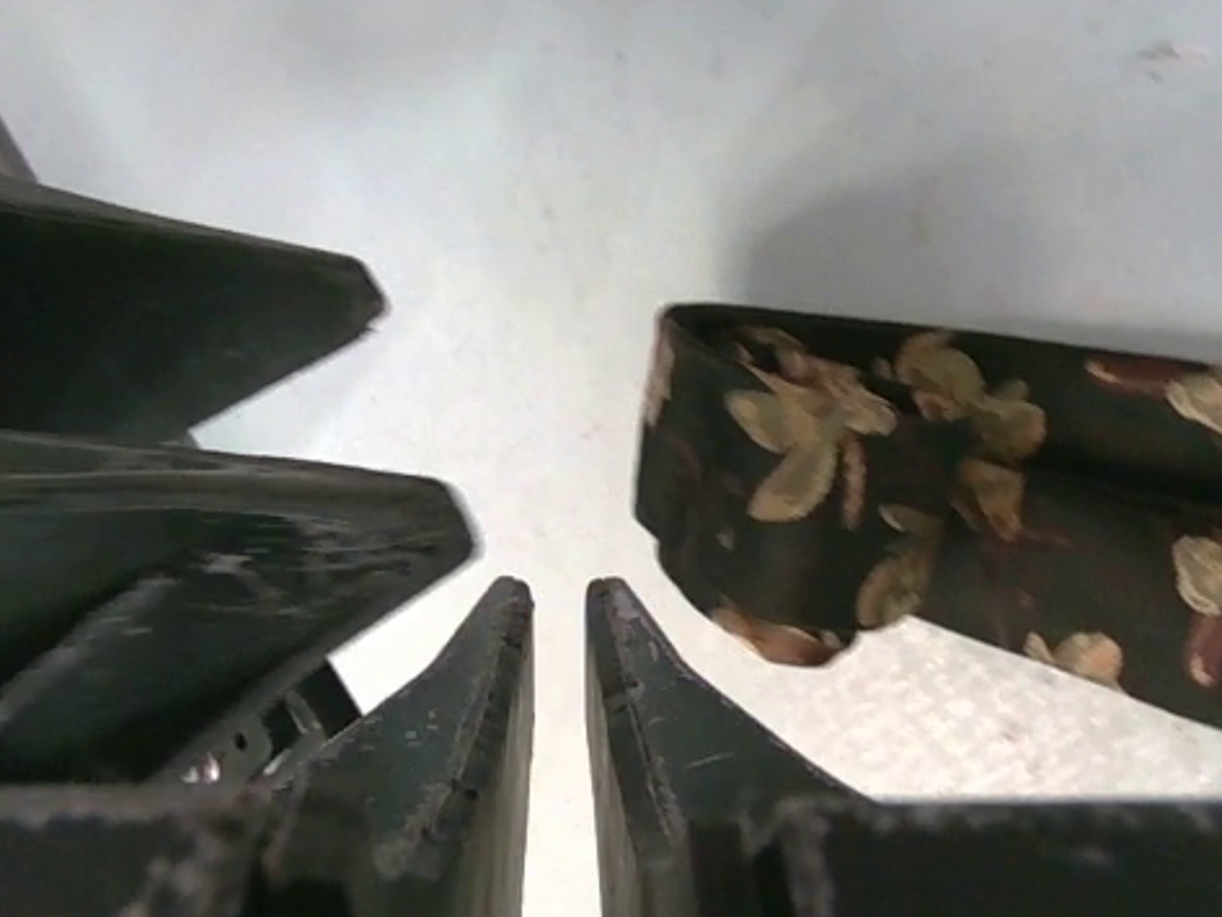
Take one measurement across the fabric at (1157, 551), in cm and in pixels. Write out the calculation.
Physical size: about 5.4 cm
Endpoints: (1133, 697), (1188, 363)
Apparent size = sqrt((1188 - 1133)^2 + (697 - 363)^2) = 338 px
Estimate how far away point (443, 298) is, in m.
0.268
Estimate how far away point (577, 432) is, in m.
0.253
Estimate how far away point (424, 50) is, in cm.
25.6
